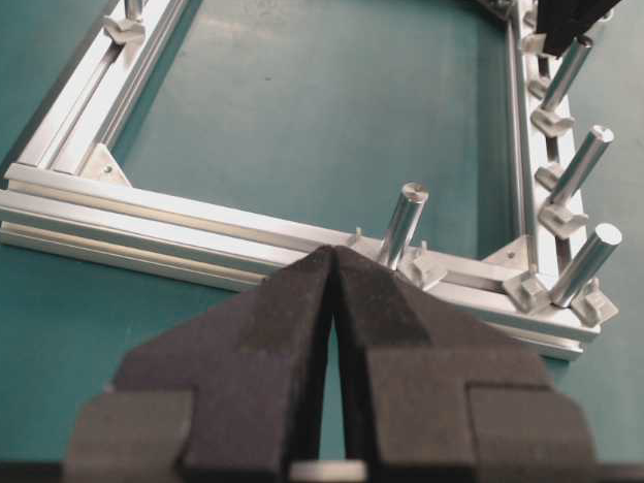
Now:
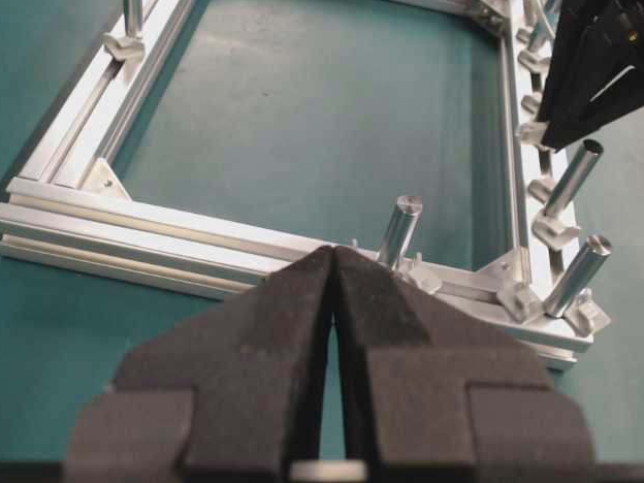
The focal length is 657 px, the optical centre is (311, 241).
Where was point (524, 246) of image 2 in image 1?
[531, 234]
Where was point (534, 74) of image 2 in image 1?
[541, 59]
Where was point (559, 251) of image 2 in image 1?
[567, 239]
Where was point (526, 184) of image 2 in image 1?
[533, 170]
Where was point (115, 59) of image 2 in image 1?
[114, 42]
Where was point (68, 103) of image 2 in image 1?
[67, 88]
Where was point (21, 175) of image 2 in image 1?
[19, 161]
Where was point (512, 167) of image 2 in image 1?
[518, 151]
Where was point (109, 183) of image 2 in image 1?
[109, 169]
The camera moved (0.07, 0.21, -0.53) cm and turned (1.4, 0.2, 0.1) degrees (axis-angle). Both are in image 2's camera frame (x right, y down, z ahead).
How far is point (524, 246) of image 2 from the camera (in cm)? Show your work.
Same point in image 1: (531, 234)
Lens distortion: small
Corrected for the turn = (531, 234) rotated by (-1.4, -0.2, -0.1) degrees = (528, 250)
Shift in x = 528 - 524 = 4 px, too small to triangulate
Depth by eye ≈ 37.5 cm
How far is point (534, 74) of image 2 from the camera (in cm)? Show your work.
Same point in image 1: (541, 59)
Lens distortion: small
Corrected for the turn = (541, 59) rotated by (-1.4, -0.2, -0.1) degrees = (537, 76)
Shift in x = 537 - 534 = 3 px, too small to triangulate
Depth by eye ≈ 47.8 cm
